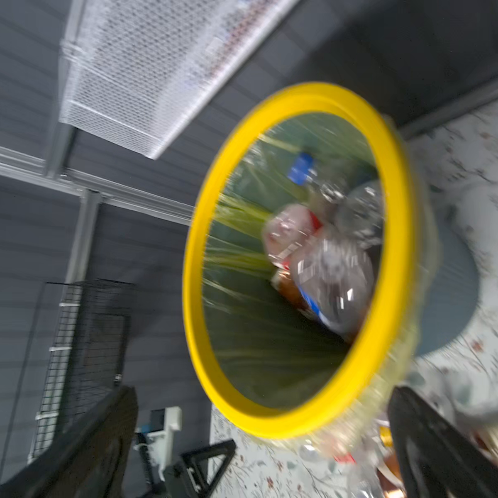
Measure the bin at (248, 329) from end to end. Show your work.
Actual size ≈ 23.6 cm
Opposite edges: (264, 440), (353, 93)
Size in pixels = √((353 - 264)² + (440 - 93)²) = 358 px
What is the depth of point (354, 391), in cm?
15.5
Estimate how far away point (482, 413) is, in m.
0.34
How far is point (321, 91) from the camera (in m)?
0.22
